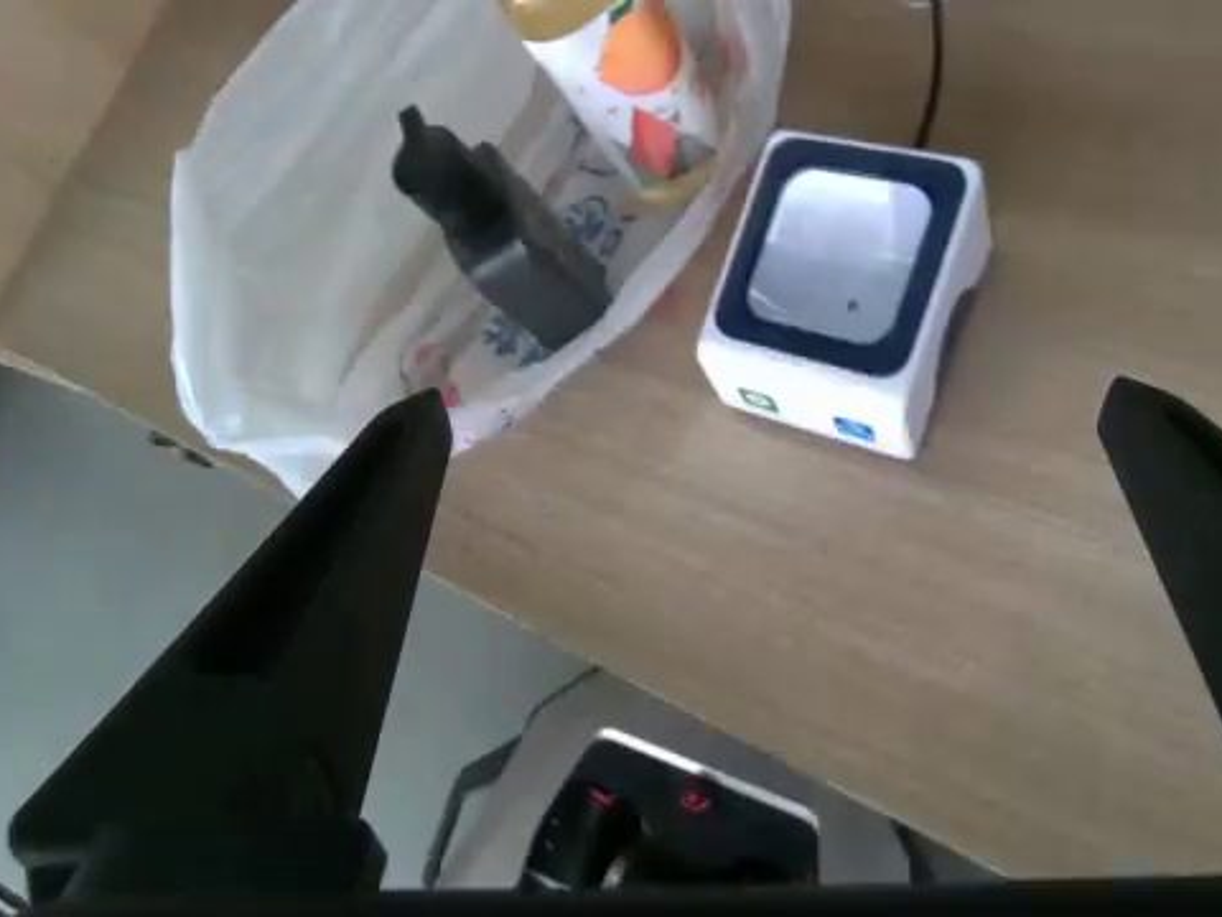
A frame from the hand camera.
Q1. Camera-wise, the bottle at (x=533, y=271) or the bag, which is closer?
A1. The bottle is nearer the lens.

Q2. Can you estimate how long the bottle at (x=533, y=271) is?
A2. 11.9cm or so.

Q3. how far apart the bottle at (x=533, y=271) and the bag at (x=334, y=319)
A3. Around 16.5cm.

